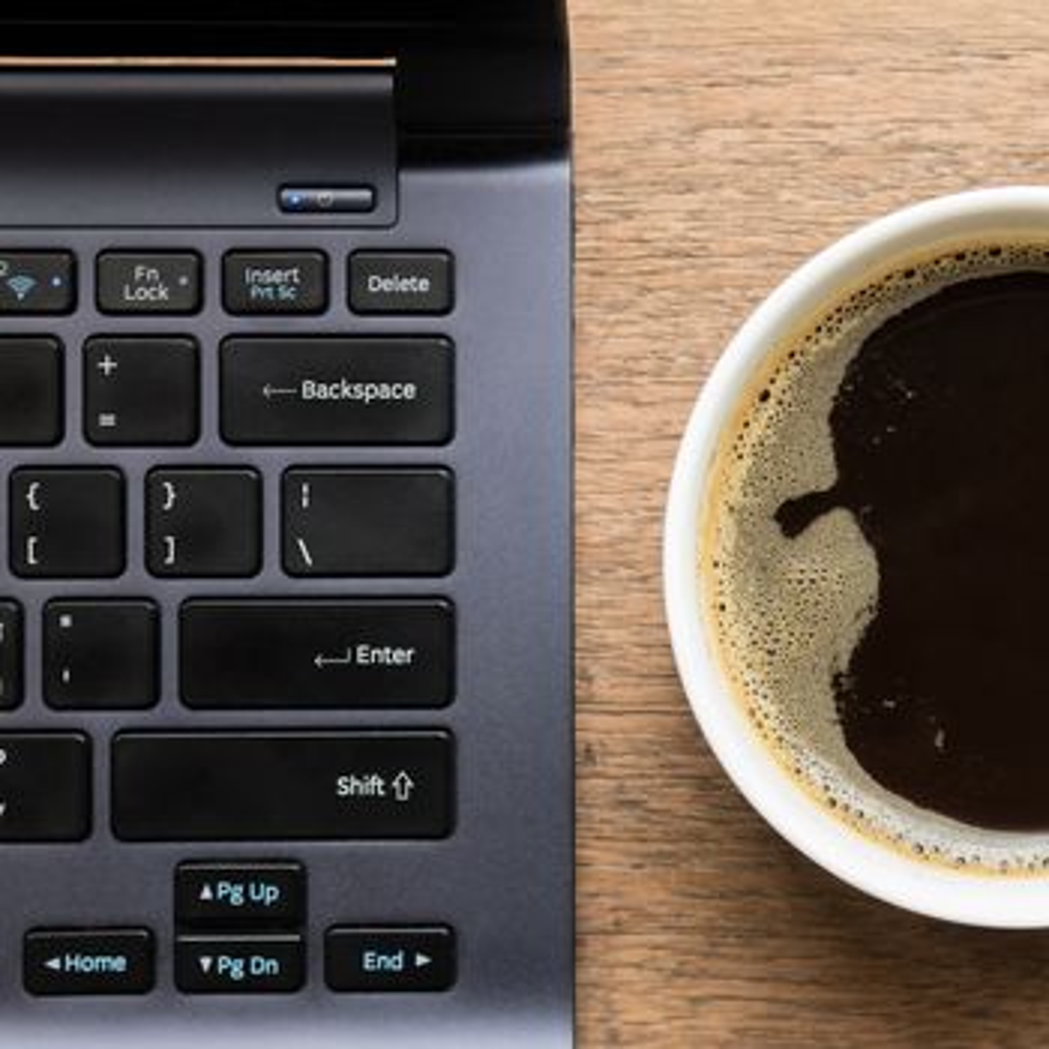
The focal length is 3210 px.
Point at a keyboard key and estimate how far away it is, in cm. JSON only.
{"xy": [283, 786], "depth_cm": 43.8}
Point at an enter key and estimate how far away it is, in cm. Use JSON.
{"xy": [319, 654], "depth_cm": 43.8}
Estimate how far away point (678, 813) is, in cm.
45.1
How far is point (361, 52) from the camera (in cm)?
44.2
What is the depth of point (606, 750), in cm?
45.1
